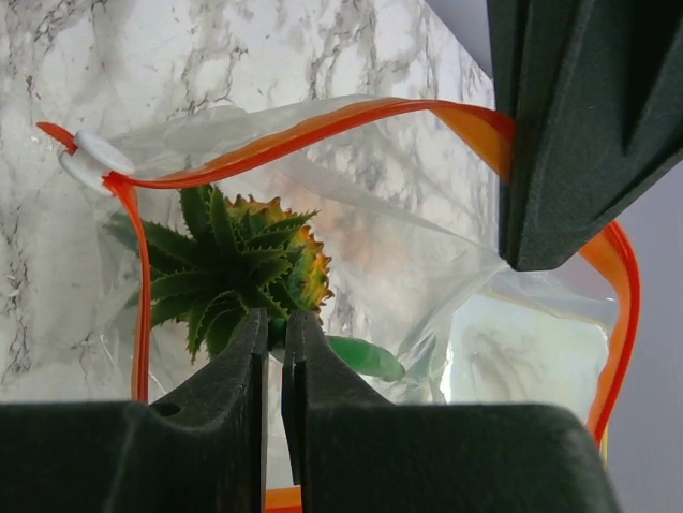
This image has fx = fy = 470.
(1) Compute the depth of the spot at pixel (290, 351) in camera coordinates.
Solution: 104 mm
(2) From this vantage point, how far off is the spot at pixel (285, 206)?
Solution: 427 mm
(3) what depth is the spot at pixel (506, 140) at
Solution: 115 mm
(4) Next, the distance between the spot at pixel (506, 140) and the spot at pixel (290, 351).
Solution: 72 mm
